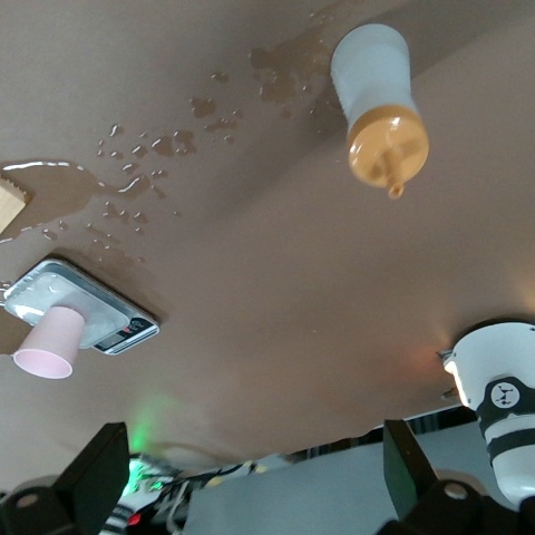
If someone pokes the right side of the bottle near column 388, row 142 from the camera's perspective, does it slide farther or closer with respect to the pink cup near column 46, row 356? closer
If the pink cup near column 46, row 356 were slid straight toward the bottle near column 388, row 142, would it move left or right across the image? right
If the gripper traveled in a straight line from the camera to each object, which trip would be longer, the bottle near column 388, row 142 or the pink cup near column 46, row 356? the pink cup
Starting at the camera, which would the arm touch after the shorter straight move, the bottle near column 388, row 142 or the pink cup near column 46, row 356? the bottle
